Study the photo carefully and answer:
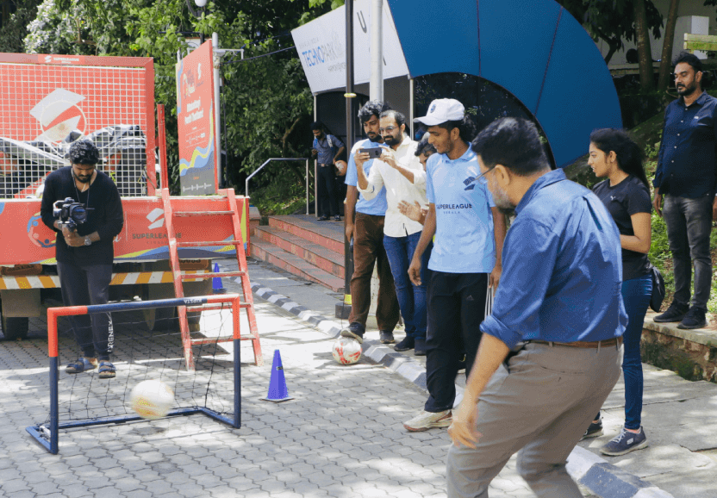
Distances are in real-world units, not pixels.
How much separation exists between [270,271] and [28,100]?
6799mm

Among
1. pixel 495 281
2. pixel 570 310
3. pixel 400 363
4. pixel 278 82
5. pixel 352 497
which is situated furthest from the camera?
pixel 278 82

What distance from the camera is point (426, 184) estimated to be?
770 cm

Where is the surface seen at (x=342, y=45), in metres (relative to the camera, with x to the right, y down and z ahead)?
(-0.24, -3.30, 17.58)

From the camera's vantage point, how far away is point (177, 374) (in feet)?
30.2

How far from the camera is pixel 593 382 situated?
380cm

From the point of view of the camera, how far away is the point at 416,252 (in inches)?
301

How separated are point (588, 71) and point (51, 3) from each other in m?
18.6

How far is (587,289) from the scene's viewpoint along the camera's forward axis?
3763 millimetres

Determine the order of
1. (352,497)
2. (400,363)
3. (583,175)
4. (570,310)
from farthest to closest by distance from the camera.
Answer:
(583,175) > (400,363) > (352,497) > (570,310)

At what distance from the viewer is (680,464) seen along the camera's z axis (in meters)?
5.68

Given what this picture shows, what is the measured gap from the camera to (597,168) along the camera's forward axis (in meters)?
5.75

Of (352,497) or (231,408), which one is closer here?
(352,497)

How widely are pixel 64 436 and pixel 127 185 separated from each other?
4.67 m

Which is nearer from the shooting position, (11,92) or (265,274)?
(11,92)

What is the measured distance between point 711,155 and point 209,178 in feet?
17.8

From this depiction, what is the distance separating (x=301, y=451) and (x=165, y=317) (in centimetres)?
512

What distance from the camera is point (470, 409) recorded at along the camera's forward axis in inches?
150

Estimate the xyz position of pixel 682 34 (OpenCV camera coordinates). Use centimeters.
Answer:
(543, -360, 1776)

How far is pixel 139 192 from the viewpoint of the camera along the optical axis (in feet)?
37.4

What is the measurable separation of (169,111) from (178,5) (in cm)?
333

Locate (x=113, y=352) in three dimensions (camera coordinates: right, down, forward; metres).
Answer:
(-2.28, 0.98, 10.14)

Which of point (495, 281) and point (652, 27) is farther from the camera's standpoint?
point (652, 27)
